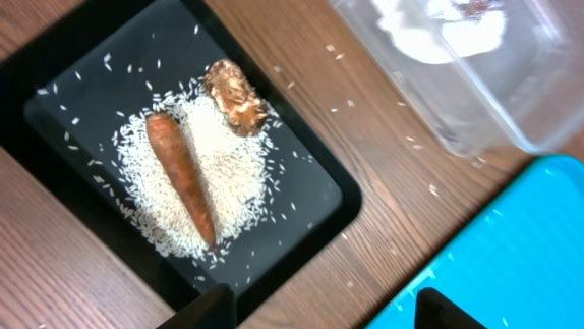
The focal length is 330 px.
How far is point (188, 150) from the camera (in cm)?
28.9
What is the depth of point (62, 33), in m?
0.273
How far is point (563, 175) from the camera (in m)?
0.371
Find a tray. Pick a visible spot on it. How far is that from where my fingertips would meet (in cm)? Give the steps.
Where the fingertips would meet: at (323, 301), depth ≈ 9.5 cm
Tray: at (173, 32), depth ≈ 29.0 cm
Ahead = object depth − fingertip depth = 29.0 − 9.5 = 19.5 cm
Right of the fingertips ≈ -13.5 cm
Down from the fingertips ≈ -16.9 cm
Straight-line distance = √(ahead² + right² + down²) = √(19.5² + (-13.5)² + (-16.9)²) = 29.1 cm
